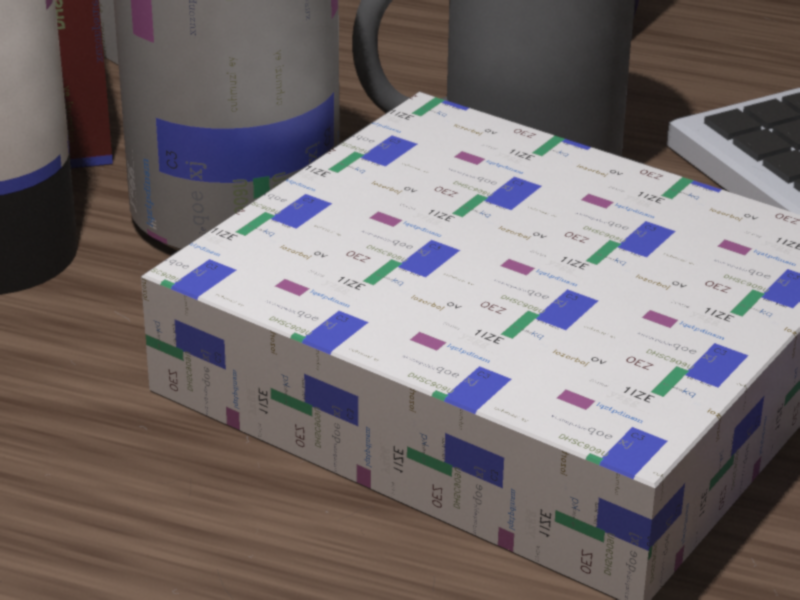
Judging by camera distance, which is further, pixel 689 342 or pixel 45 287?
pixel 45 287

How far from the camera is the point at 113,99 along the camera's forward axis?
80.0 centimetres

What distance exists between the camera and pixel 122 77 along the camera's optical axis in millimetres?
676

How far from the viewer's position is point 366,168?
2.169ft

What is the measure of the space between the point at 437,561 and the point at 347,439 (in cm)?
4.9

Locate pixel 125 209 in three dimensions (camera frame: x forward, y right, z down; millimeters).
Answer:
(725, -104, -34)

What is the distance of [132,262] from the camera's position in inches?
27.32

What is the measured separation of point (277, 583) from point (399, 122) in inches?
8.03

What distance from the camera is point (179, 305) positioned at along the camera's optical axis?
599mm

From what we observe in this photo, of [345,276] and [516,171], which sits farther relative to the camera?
[516,171]

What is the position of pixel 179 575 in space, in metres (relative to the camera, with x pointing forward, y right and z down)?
(0.553, -0.063, 0.079)

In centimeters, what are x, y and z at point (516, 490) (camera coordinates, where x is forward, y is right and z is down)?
(54.9, 3.3, 5.4)

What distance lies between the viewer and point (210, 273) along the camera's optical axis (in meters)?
0.604

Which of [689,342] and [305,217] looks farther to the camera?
[305,217]

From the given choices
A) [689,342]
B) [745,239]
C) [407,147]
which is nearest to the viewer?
[689,342]

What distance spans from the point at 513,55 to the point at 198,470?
0.670ft

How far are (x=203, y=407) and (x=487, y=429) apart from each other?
113 millimetres

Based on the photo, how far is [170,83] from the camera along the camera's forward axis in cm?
65.5

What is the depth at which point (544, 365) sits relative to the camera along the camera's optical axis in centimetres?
56.4

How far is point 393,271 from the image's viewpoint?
1.988 feet

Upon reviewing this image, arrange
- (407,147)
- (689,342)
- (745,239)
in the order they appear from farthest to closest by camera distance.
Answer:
(407,147), (745,239), (689,342)

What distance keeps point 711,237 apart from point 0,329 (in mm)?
242

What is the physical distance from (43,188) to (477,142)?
0.499 feet
